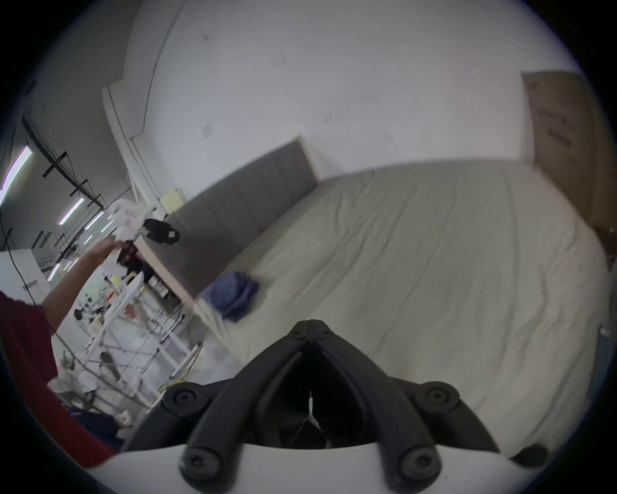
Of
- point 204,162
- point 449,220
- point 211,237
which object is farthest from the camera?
point 204,162

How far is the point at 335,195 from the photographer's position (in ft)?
3.429

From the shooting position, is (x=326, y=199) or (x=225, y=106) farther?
(x=225, y=106)

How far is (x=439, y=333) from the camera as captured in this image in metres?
0.248

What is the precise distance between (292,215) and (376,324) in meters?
0.856

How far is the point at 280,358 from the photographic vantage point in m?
0.070

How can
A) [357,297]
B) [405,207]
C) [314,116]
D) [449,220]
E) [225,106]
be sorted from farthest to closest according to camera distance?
[225,106]
[314,116]
[405,207]
[449,220]
[357,297]

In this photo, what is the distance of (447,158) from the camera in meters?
0.738

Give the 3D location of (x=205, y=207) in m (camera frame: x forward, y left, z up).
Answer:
(0.737, 0.469, 0.181)

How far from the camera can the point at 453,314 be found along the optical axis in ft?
0.849

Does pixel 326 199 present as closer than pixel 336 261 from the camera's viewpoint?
No

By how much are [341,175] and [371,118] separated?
0.461 m

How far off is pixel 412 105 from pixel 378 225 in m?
0.742

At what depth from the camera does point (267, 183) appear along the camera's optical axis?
987mm

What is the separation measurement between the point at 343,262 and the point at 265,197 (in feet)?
2.147

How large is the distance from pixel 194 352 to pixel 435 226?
5.404 ft

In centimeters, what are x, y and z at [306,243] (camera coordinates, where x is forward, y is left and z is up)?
(73.0, 0.7, 1.6)

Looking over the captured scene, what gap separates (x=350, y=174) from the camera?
1172mm

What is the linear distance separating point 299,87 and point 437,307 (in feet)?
4.421

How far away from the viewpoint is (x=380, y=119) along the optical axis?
0.817 metres

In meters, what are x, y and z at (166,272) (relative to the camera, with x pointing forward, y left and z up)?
(0.617, 0.598, -0.108)

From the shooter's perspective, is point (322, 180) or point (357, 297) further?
point (322, 180)

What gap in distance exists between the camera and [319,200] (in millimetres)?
1086
